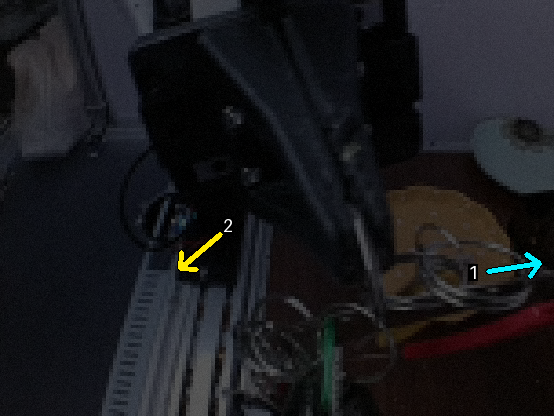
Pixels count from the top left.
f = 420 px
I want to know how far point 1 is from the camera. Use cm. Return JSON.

{"estimate_cm": 40}

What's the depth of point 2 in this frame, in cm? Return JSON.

{"estimate_cm": 48}

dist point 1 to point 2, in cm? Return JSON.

{"estimate_cm": 41}

